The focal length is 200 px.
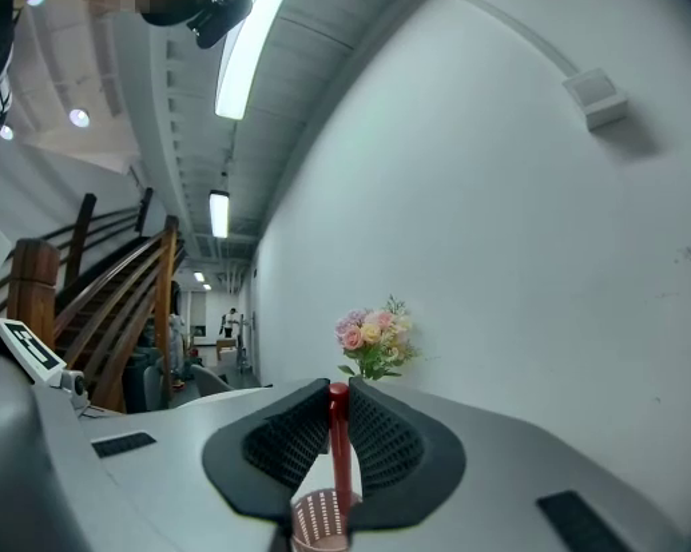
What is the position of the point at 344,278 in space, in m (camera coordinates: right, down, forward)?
(-0.005, 0.011, 0.791)

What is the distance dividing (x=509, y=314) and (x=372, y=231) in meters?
0.461

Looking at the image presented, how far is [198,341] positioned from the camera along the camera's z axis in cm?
351.9

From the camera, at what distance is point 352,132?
0.811m

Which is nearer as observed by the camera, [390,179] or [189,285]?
[390,179]

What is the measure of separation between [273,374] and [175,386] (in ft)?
6.196

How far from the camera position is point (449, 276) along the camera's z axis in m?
0.414

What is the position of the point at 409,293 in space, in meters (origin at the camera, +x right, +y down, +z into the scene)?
(0.165, 0.044, 0.507)

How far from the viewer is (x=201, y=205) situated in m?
2.504

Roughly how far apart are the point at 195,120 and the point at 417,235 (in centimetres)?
209.0

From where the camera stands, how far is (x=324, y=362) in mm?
896

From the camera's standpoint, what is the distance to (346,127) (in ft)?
2.816

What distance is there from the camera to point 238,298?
3973 mm

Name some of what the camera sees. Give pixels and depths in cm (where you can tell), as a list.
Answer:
- pink perforated pen holder (317, 529)
- marker (340, 448): 10.0 cm

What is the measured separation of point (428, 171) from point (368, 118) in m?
0.463

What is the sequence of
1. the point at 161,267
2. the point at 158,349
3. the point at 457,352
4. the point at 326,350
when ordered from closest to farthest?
the point at 457,352, the point at 326,350, the point at 158,349, the point at 161,267

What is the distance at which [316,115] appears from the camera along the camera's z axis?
128.7cm

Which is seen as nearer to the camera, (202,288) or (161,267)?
(161,267)
